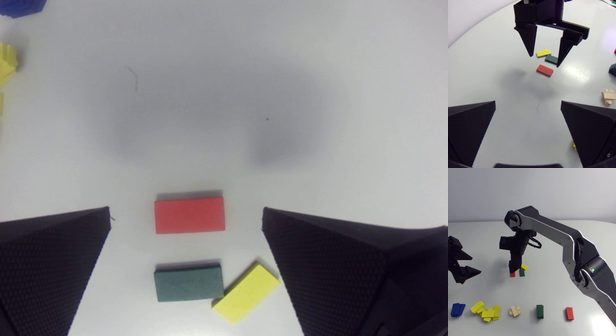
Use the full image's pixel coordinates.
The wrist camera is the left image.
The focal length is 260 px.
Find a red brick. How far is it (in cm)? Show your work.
Position in the image: (189, 214)
Opposite edges: (155, 218), (224, 213)
Span in pixels = √((224 - 155)² + (218 - 213)²) = 69 px
True span ≈ 4.1 cm
Depth = focal length × true span / span in pixels = 260 × 4.1 / 69 = 15.4 cm
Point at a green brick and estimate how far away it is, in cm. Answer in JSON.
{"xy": [189, 282], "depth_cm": 14.3}
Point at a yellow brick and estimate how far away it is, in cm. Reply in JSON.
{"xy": [244, 293], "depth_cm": 13.9}
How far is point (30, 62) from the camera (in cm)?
18.7
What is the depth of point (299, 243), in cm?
7.7
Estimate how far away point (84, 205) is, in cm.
16.1
